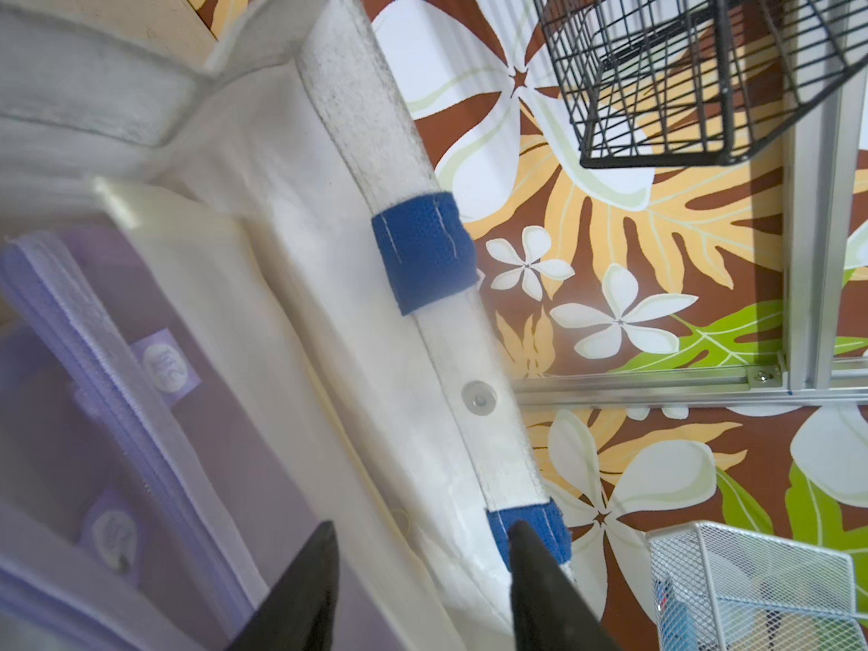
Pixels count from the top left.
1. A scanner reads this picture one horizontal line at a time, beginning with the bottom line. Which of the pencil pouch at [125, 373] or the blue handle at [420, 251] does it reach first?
the pencil pouch
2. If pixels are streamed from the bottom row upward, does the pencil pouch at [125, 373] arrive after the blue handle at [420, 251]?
no
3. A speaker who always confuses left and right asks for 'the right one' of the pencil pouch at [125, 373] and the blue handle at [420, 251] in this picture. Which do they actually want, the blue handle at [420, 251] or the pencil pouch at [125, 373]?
the pencil pouch
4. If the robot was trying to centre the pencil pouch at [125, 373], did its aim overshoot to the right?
yes
